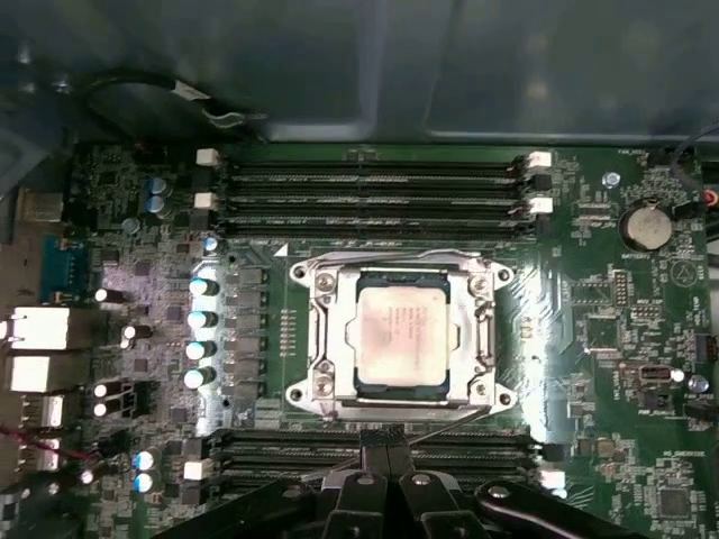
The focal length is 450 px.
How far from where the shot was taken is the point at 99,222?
0.212 m

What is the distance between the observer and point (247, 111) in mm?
192

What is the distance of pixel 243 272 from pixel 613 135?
18.2cm

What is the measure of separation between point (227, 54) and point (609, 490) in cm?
23.6

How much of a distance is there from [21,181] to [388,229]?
0.514ft

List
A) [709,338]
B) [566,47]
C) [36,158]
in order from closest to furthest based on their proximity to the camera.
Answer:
[566,47] < [36,158] < [709,338]

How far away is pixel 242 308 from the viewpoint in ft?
0.665

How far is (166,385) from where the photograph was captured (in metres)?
0.203

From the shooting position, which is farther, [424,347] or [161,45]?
[424,347]

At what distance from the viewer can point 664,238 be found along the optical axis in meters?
0.200

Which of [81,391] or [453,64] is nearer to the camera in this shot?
[453,64]

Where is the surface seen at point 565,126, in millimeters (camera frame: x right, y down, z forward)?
(93, -66, 197)

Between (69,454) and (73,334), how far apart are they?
0.054 metres

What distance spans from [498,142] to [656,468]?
164 mm

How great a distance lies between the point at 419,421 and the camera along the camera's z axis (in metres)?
0.198

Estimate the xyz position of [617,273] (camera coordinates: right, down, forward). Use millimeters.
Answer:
(121, 0, 205)

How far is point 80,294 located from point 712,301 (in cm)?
30.4

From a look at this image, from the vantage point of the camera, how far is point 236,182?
0.208m

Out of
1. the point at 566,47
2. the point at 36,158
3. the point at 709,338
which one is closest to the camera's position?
the point at 566,47

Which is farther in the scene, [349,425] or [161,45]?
[349,425]

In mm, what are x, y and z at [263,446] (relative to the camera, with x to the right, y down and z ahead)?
(-42, 76, 197)

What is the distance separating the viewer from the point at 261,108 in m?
0.189

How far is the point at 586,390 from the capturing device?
0.657 ft
